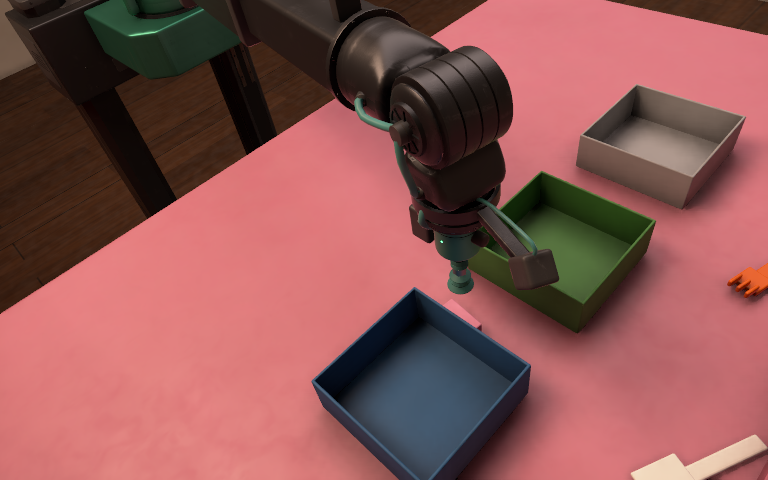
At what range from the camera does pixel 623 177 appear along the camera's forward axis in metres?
0.662

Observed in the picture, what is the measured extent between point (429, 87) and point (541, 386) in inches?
12.23

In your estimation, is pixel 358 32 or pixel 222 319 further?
pixel 222 319

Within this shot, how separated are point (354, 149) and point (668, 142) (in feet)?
1.389

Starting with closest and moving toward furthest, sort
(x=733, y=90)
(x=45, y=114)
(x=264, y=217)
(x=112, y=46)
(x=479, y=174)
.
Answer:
1. (x=479, y=174)
2. (x=264, y=217)
3. (x=733, y=90)
4. (x=112, y=46)
5. (x=45, y=114)

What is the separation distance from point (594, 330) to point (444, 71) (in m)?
0.325

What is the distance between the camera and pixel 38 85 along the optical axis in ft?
9.404

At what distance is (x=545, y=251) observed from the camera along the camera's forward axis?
370mm

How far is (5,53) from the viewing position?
294.3 cm

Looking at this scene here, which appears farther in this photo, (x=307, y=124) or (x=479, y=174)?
(x=307, y=124)

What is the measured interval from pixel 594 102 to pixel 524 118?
10.6 cm

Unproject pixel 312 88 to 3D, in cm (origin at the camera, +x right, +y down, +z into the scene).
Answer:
(-32.3, -68.4, 245.7)

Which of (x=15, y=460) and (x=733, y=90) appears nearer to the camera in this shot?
(x=15, y=460)

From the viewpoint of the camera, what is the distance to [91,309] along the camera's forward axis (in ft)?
2.138

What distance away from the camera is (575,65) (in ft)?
2.851

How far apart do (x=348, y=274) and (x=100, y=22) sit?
77.7cm

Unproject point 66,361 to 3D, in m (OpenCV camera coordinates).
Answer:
(-0.352, 0.135, 0.603)

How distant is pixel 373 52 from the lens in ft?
1.263

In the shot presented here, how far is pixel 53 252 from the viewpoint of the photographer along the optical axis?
6.332 ft

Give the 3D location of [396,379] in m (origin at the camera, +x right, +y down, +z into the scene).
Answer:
(0.012, 0.136, 0.529)

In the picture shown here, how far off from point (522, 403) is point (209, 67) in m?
2.657

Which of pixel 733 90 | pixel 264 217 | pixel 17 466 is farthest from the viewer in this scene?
pixel 733 90

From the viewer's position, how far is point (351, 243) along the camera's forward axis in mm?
667
